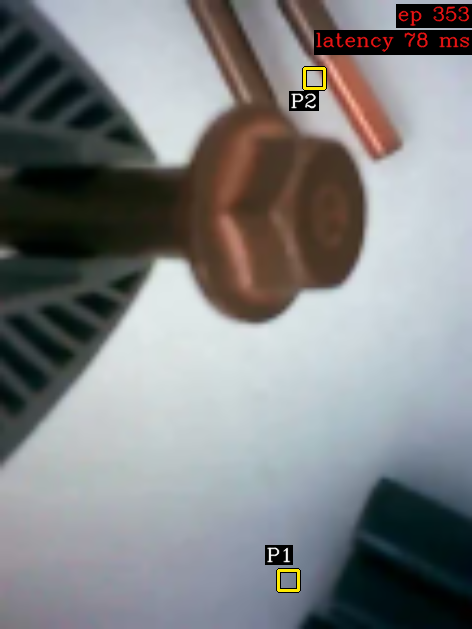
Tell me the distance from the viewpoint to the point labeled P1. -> 0.282 metres
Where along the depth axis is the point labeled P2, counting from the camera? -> 0.279 metres
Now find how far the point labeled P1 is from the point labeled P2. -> 0.316 metres
